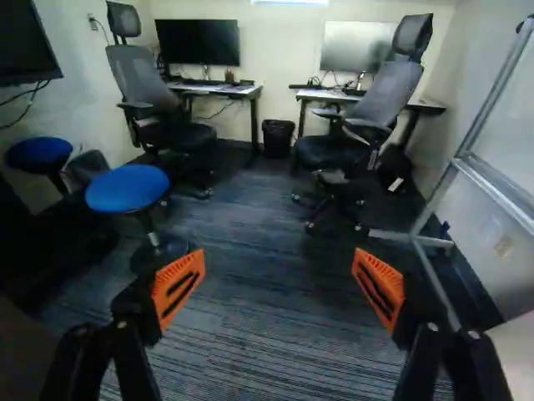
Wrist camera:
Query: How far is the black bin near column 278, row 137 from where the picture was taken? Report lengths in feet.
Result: 7.6 ft
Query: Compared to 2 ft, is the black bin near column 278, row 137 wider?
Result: no
